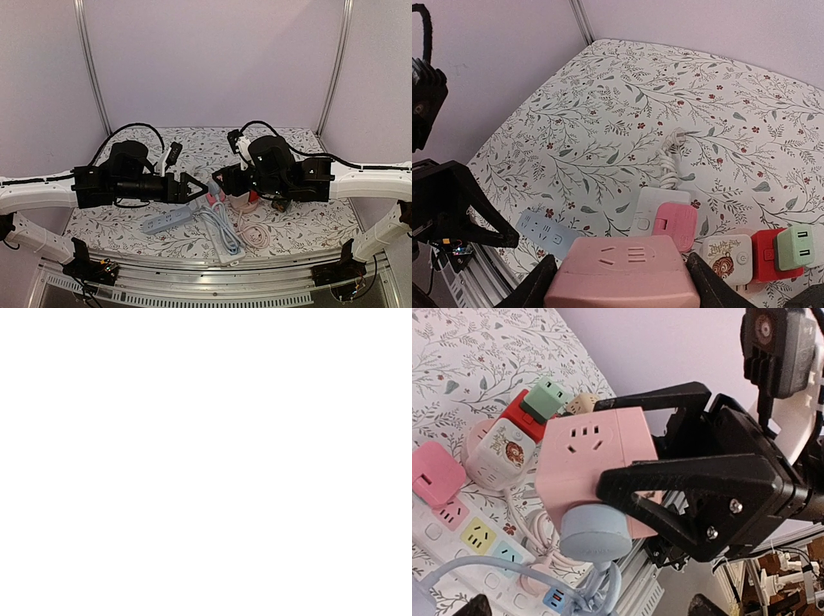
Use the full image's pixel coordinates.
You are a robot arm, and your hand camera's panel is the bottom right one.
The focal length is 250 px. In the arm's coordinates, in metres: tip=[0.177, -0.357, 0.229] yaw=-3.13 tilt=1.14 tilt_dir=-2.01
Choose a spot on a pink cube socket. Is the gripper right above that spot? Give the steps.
Pink cube socket: pixel (576, 463)
Where the gripper would land: (452, 601)
Offset right in the image: about -0.010 m (measured parallel to the ground, though from here the point appears right of the landing spot)
Offset up in the image: about 0.066 m
Image right, in the arm's axes = (cos(yaw), sin(yaw)) = (cos(-3.13), sin(-3.13)) = (-1.000, -0.012)
Image up, in the arm's axes = (-sin(yaw), cos(yaw)) = (0.012, -1.000)
Move = offset right * image right + offset up * image up = -0.010 * (-1.000, -0.012) + 0.066 * (0.012, -1.000) = (0.011, -0.066) m
New position = tip + move = (0.177, -0.357) + (0.011, -0.066) = (0.188, -0.423) m
Distance to move = sqrt(0.011^2 + (-0.066)^2) = 0.067 m
Lined up (within 0.02 m)? 0.067 >= 0.02, so no
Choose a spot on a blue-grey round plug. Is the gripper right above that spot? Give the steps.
Blue-grey round plug: pixel (591, 533)
Where the gripper would land: (452, 601)
Offset right in the image: about 0.000 m
Offset up in the image: about 0.034 m
Image right, in the arm's axes = (cos(yaw), sin(yaw)) = (cos(-3.13), sin(-3.13)) = (-1.000, -0.012)
Image up, in the arm's axes = (-sin(yaw), cos(yaw)) = (0.012, -1.000)
Move = offset right * image right + offset up * image up = 0.000 * (-1.000, -0.012) + 0.034 * (0.012, -1.000) = (0.000, -0.034) m
New position = tip + move = (0.177, -0.357) + (0.000, -0.034) = (0.177, -0.391) m
Distance to move = sqrt(0.000^2 + (-0.034)^2) = 0.034 m
Lined up (within 0.02 m)? 0.034 >= 0.02, so no
